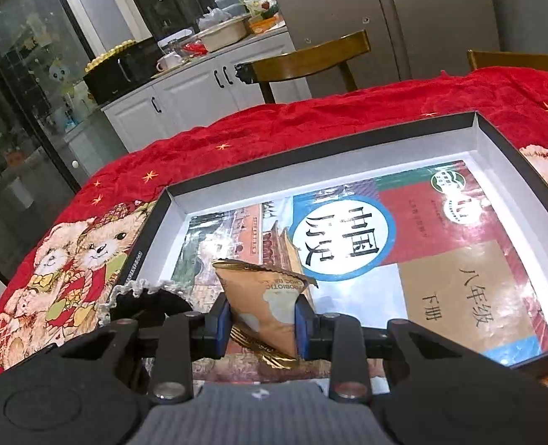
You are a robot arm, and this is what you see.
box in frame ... Y
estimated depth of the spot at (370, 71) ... 1154 mm
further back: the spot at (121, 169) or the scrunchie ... The spot at (121, 169)
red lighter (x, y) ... Not in view
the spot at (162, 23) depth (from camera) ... 1825 mm
